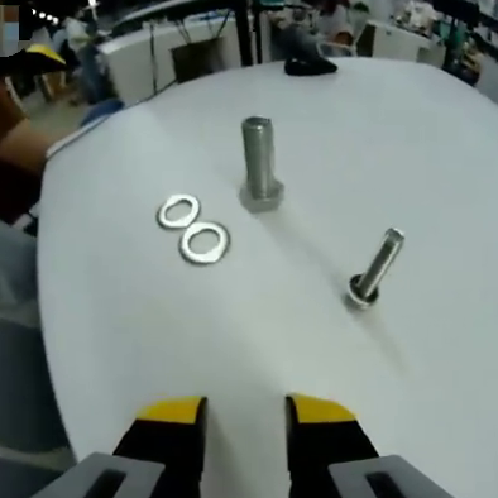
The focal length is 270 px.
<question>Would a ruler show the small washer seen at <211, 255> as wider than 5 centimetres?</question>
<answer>no</answer>
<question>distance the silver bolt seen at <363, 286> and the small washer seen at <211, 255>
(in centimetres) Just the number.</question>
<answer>9.7</answer>
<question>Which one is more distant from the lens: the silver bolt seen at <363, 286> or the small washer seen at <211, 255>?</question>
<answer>small washer</answer>
